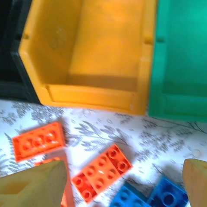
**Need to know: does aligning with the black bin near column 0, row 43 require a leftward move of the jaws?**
Yep

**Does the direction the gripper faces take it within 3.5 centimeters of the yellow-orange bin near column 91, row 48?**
Nope

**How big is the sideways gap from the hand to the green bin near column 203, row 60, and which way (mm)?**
About 98 millimeters to the right.

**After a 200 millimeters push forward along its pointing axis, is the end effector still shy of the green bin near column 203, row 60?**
Nope

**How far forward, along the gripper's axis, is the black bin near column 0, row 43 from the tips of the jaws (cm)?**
20.0 centimeters or so.

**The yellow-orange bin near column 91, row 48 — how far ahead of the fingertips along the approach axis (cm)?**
About 17.1 centimeters.

